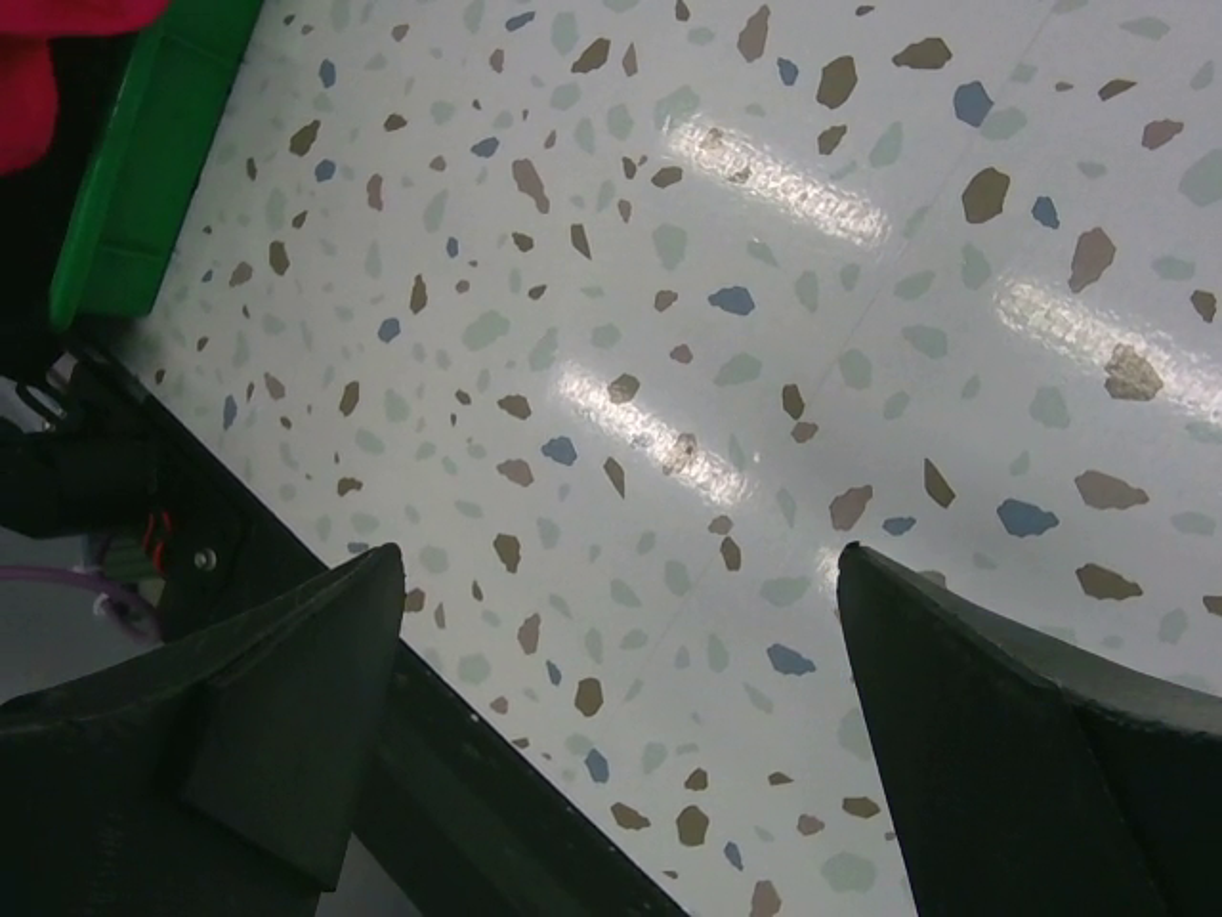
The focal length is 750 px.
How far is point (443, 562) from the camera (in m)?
0.379
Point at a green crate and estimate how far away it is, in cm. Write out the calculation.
Pixel: (180, 75)
Edge pixels: (100, 143), (197, 179)
Apparent size = sqrt((197 - 100)^2 + (179 - 143)^2) = 103 px
True size ≈ 6.1 cm
Depth = focal length * true size / apparent size = 750 * 6.1 / 103 = 44.4 cm
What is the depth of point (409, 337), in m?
0.382
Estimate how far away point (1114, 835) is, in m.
0.066
